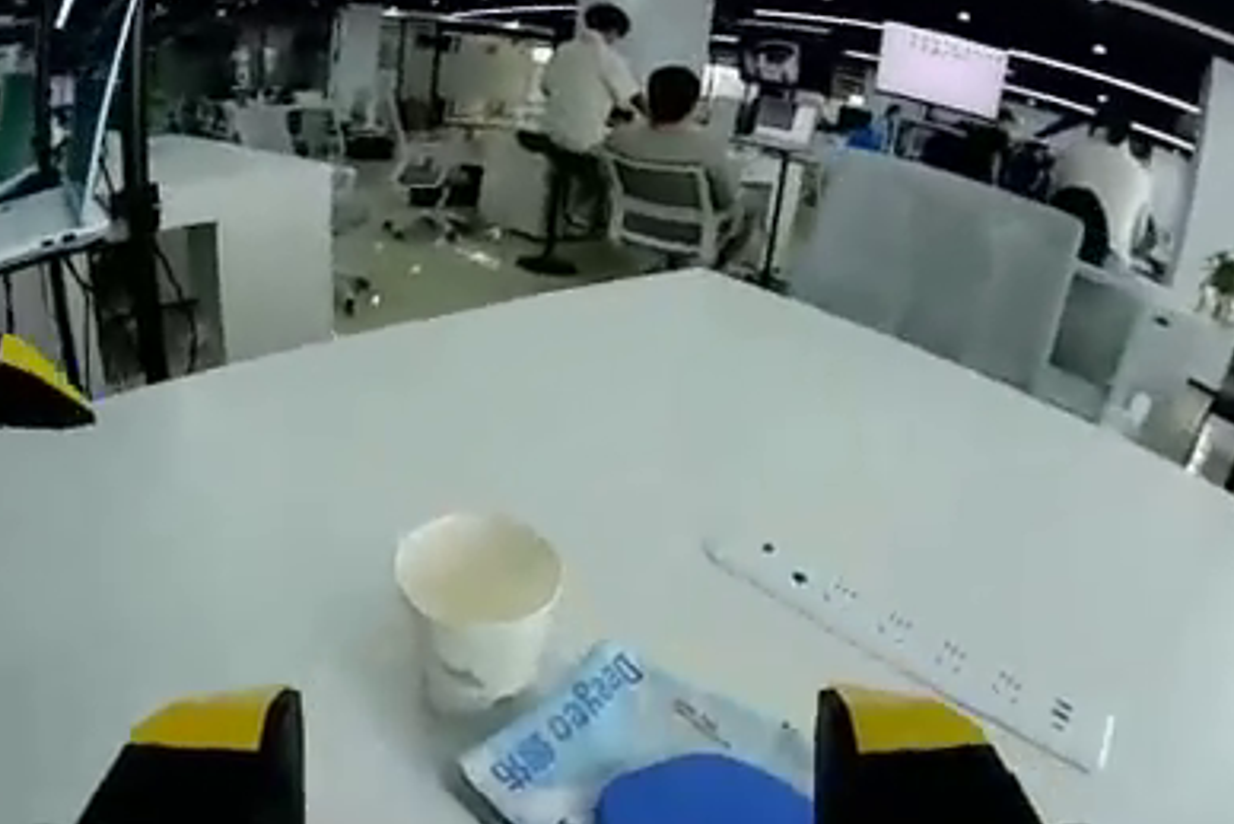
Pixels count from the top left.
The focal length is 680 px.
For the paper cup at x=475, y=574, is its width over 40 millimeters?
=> Yes
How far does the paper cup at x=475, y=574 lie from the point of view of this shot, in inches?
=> 11.3
